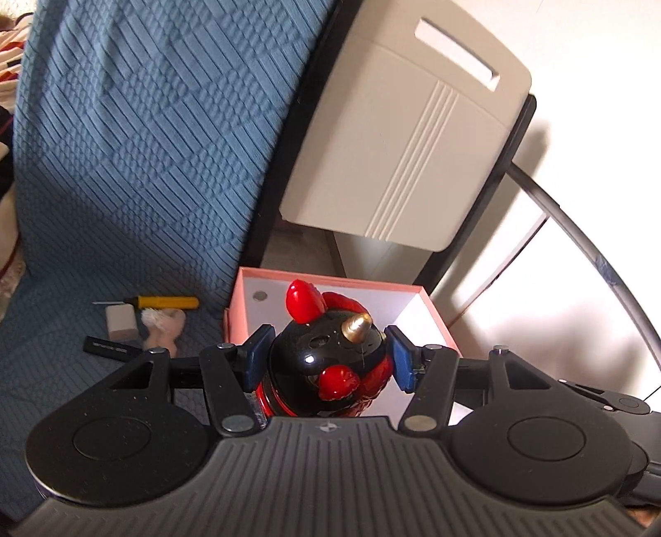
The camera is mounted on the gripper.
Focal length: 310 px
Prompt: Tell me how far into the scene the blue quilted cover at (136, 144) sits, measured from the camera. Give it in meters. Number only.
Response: 0.275

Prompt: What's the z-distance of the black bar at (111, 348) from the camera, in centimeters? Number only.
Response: 31.4

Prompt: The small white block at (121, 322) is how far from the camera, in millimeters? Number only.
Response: 330

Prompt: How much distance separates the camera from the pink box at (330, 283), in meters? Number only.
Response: 0.434

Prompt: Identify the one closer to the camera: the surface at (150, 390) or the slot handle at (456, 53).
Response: surface at (150, 390)

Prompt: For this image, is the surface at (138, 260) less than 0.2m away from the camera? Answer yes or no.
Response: no

